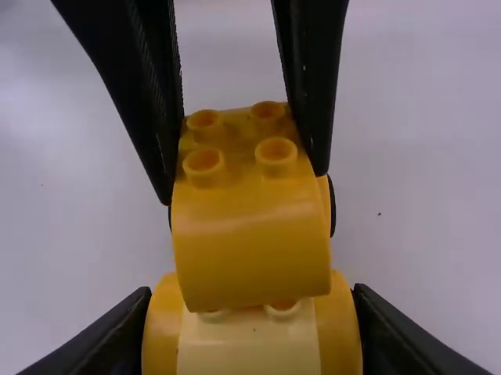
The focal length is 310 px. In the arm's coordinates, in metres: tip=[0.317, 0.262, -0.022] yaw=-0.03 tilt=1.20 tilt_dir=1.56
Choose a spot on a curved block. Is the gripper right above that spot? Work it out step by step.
Curved block: pixel (250, 250)
Going straight down, the gripper lands at: (253, 303)
Error right in the image ≈ 0.001 m
Error up in the image ≈ -0.004 m
Image right, in the arm's axes = (cos(yaw), sin(yaw)) = (cos(-0.03), sin(-0.03)) = (1.000, -0.030)
Image up, in the arm's axes = (-sin(yaw), cos(yaw)) = (0.030, 1.000)
Move = error right × image right + error up × image up = 0.001 × (1.000, -0.030) + (-0.004) × (0.030, 1.000) = (0.001, -0.004) m
Target = tip + move = (0.317, 0.262) + (0.001, -0.004) = (0.318, 0.258) m
Length of the move = √(0.001² + (-0.004)²) = 0.004 m
Lined up (within 0.02 m)? 0.004 < 0.02, so yes
